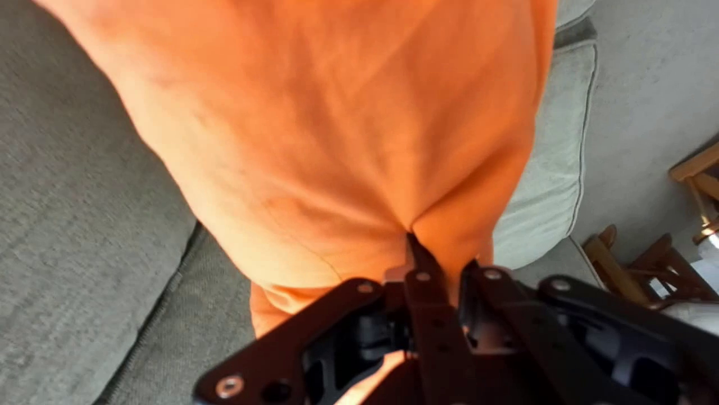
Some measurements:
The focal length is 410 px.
Query: need distance point (x=60, y=71) to point (x=418, y=331)
[1] 231.1 cm
[2] 127.8 cm
[3] 70.6 cm
[4] 39.0 cm
Result: [4] 39.0 cm
Query: How far apart are point (x=3, y=23) and point (x=315, y=90) in real space, point to point?
[1] 7.7 cm
[2] 3.7 cm
[3] 15.8 cm
[4] 32.6 cm
Result: [4] 32.6 cm
Query: What's the camera depth reading for point (x=418, y=331)?
[1] 3.5 cm
[2] 5.8 cm
[3] 9.5 cm
Result: [3] 9.5 cm
Query: is point (x=315, y=90) more distant from the lens than point (x=507, y=234)
[1] No
[2] Yes
Result: [1] No
